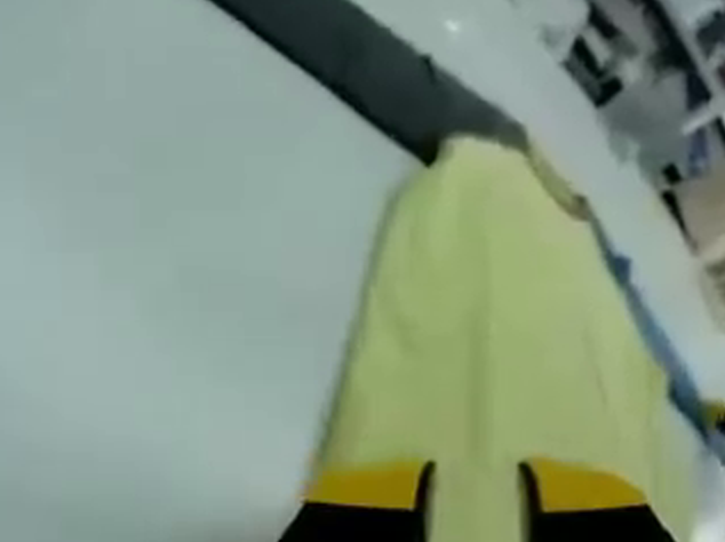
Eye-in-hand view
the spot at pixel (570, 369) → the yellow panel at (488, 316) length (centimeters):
8.9
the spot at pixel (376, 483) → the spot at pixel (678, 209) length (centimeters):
166.3
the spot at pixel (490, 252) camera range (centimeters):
29.6
